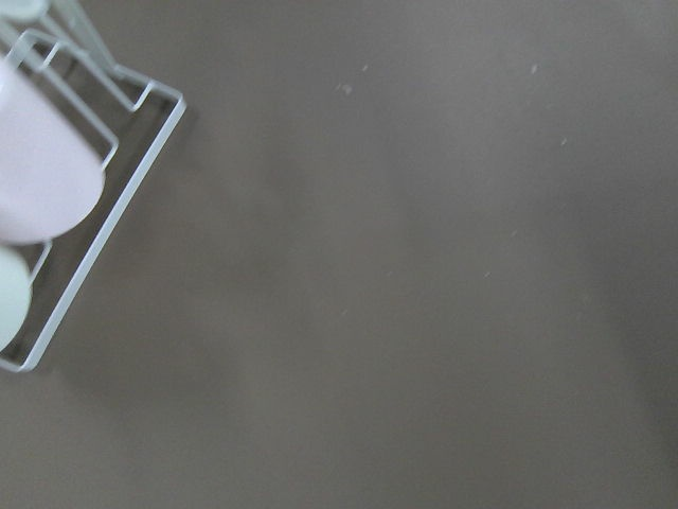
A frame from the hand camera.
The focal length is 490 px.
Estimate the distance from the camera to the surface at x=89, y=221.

348 mm

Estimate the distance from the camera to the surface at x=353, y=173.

377 mm

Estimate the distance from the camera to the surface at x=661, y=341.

371 mm

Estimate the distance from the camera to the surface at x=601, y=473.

343 mm

